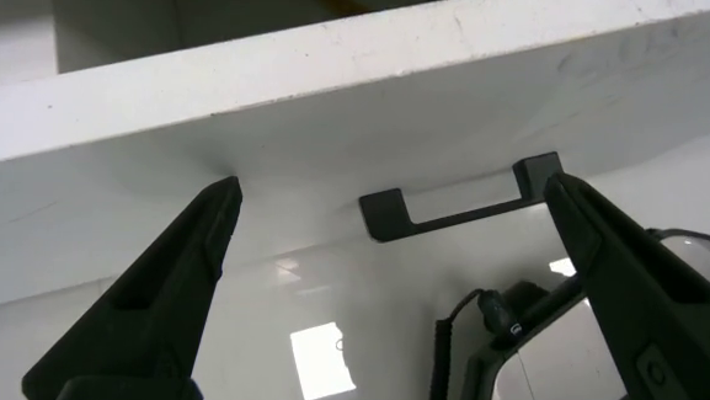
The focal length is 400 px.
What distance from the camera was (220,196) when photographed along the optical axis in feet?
0.378

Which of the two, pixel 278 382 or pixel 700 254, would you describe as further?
pixel 278 382

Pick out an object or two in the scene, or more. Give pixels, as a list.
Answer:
- black drawer handle (466, 216)

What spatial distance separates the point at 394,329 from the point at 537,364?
248mm

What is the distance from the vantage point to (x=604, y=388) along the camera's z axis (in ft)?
1.195

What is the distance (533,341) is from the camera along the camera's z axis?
14.78 inches

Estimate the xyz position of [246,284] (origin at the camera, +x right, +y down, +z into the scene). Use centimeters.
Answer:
(-15.6, 12.3, 58.1)

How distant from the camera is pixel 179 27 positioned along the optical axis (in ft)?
1.015

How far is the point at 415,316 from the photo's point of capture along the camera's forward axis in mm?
588

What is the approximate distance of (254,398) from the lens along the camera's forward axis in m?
0.550

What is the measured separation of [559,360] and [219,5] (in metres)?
0.424

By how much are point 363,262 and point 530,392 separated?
29.7 cm

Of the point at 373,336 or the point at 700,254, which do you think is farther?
the point at 373,336

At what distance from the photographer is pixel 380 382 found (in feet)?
1.872

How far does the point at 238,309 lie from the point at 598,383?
44.8cm

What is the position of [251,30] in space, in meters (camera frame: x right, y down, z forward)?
(-0.079, -0.130, 0.313)

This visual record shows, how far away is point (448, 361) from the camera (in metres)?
0.477
